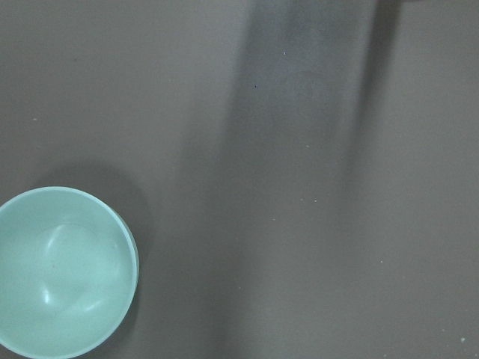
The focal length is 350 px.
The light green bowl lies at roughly thirty-two centimetres from the camera.
